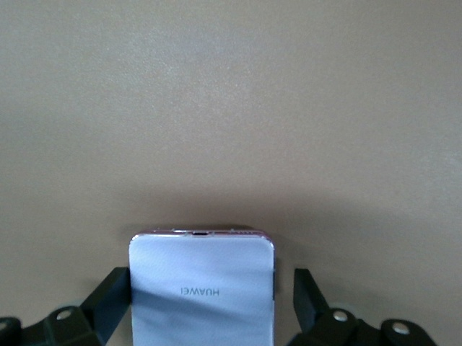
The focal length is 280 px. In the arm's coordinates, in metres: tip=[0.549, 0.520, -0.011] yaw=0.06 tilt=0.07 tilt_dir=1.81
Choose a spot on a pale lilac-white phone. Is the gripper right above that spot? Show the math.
Pale lilac-white phone: at (202, 285)
Going straight down, the gripper lands at: (214, 275)
Error right in the image ≈ -0.005 m
Error up in the image ≈ 0.006 m (measured in the arm's xy plane; from this camera angle, the point appears below the landing spot)
Image right, in the arm's axes = (cos(yaw), sin(yaw)) = (cos(0.06), sin(0.06)) = (0.998, 0.060)
Image up, in the arm's axes = (-sin(yaw), cos(yaw)) = (-0.060, 0.998)
Move = error right × image right + error up × image up = -0.005 × (0.998, 0.060) + 0.006 × (-0.060, 0.998) = (-0.005, 0.006) m
Goal = tip + move = (0.549, 0.520) + (-0.005, 0.006) = (0.544, 0.526) m
Distance to move = √((-0.005)² + 0.006²) = 0.008 m
Lined up (within 0.02 m)? 0.008 < 0.02, so yes
